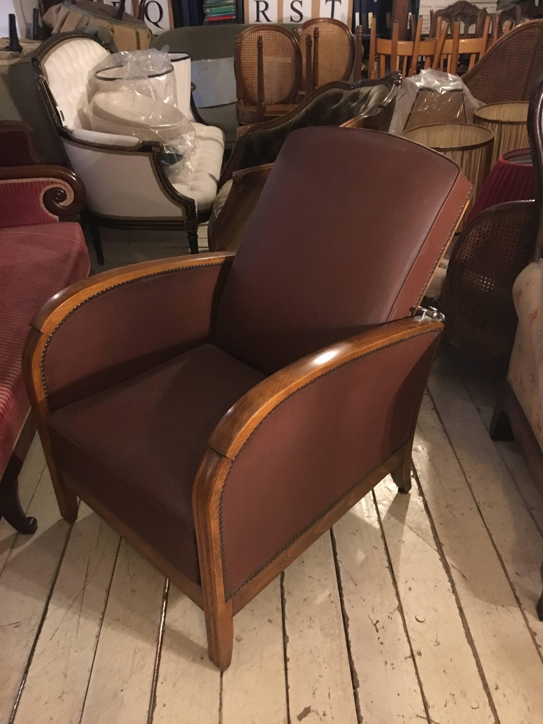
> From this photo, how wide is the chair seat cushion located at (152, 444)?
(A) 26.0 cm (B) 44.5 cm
B
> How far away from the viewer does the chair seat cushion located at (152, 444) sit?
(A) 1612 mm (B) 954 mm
A
